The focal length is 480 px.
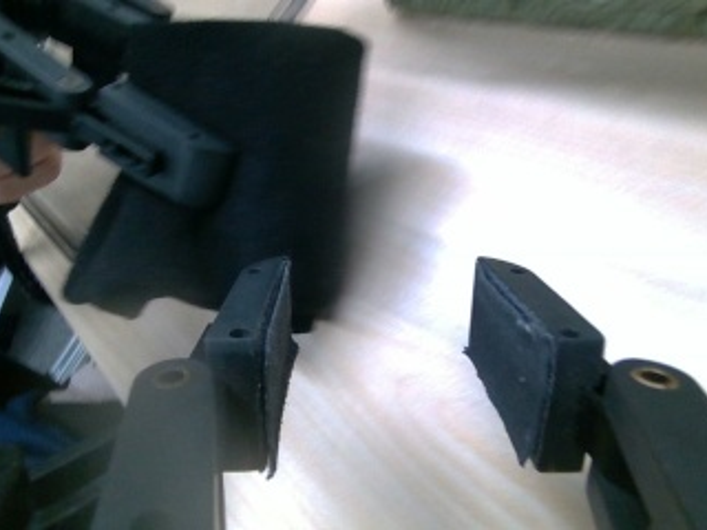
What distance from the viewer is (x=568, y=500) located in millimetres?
108

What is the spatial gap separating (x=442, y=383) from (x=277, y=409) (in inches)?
2.50

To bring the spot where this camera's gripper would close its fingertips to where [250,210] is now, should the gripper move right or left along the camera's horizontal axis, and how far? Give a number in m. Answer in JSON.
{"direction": "left", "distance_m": 0.035}

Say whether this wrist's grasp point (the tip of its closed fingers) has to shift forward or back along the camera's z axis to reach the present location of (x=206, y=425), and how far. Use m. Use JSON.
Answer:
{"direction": "back", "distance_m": 0.054}

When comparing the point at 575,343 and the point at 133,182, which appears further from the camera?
the point at 133,182

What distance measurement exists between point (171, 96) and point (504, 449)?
12.8cm

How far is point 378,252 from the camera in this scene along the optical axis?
16.0cm

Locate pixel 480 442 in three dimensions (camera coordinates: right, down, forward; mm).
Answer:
(32, 45, 122)

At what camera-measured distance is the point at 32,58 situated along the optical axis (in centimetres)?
12.5

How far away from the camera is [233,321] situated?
0.075 m

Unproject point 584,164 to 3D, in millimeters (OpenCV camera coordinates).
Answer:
(66, -29, 139)

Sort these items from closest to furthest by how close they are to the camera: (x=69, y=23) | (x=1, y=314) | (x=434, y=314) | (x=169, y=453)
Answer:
(x=169, y=453), (x=434, y=314), (x=69, y=23), (x=1, y=314)

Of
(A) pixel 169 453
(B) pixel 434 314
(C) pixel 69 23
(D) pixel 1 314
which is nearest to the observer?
(A) pixel 169 453

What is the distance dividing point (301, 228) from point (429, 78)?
0.084 m

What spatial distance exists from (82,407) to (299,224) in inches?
9.46

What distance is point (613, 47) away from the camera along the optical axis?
14.9cm

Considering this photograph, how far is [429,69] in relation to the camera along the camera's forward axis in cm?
18.3

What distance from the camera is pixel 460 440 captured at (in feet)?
0.407

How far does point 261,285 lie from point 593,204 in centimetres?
9.7

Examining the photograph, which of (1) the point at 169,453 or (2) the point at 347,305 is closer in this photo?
(1) the point at 169,453

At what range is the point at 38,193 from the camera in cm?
29.5

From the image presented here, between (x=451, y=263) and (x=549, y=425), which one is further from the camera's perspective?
(x=451, y=263)

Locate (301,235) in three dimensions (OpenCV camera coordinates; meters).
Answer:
(-0.016, -0.009, 0.144)

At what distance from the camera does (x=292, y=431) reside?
148mm

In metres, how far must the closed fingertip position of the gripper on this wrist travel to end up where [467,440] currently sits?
0.047

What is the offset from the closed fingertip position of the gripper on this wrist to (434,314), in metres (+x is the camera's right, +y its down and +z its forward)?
(0.018, 0.009, 0.029)

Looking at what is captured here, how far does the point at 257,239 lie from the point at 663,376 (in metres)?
0.106
